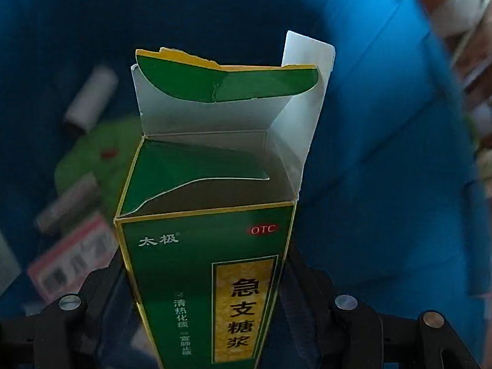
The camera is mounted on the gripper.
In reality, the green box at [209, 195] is 0.054 m wide.
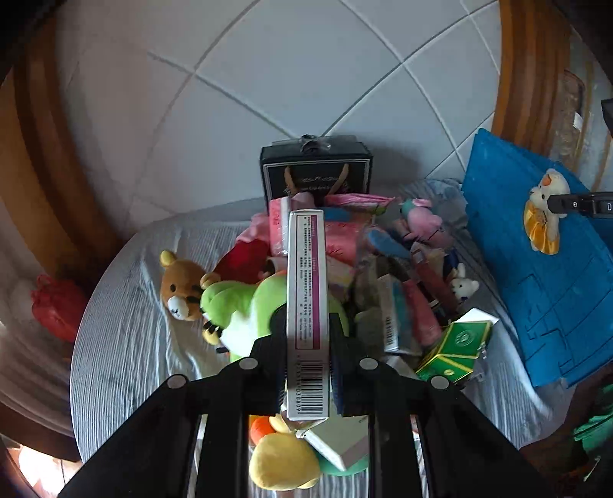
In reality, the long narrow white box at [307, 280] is 0.018 m wide.
